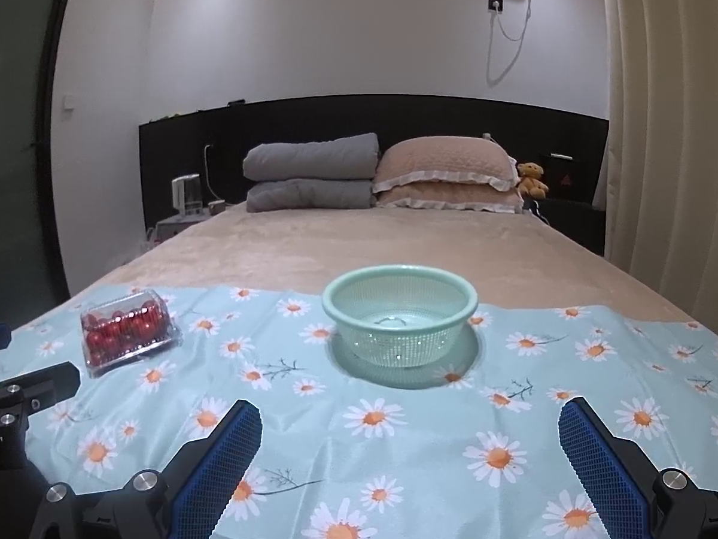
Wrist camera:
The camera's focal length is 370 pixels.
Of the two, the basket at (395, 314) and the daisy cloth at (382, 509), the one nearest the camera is the daisy cloth.
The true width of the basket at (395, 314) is 169mm.
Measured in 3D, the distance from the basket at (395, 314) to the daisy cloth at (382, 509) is 351mm.
